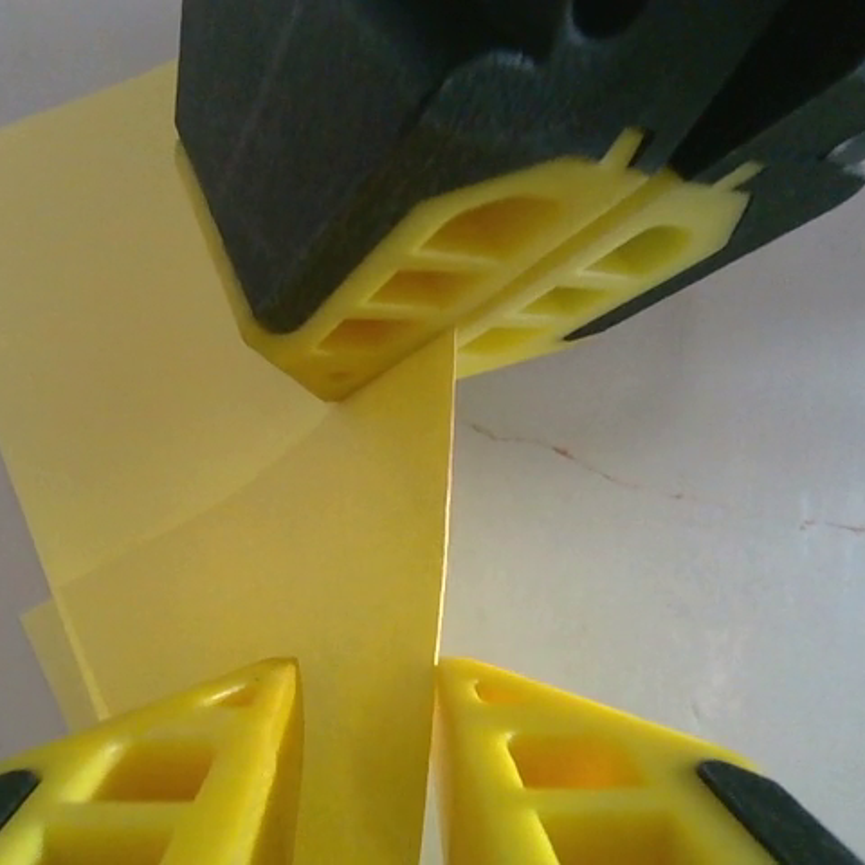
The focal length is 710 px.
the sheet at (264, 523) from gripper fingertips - 4 cm
